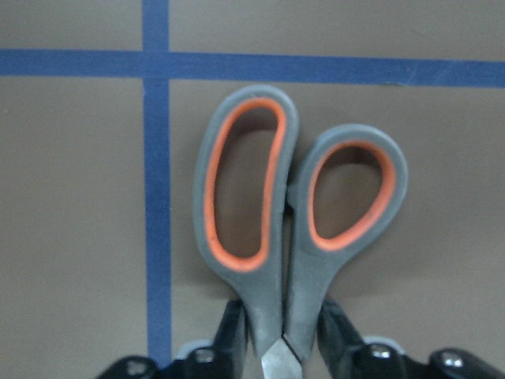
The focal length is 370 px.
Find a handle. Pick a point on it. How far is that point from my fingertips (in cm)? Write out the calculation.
Where the fingertips would meet: at (281, 322), depth ≈ 16.0 cm
Handle: at (255, 275), depth ≈ 13.3 cm
Forward = object depth - fingertip depth = 13.3 - 16.0 = -2.7 cm
Right of the fingertips ≈ -1.2 cm
Down from the fingertips ≈ -2.7 cm
Straight-line distance = √(forward² + right² + down²) = √((-2.7)² + (-1.2)² + (-2.7)²) = 4.0 cm
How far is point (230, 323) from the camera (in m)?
0.136
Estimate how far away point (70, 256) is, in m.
0.147
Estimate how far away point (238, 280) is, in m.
0.134
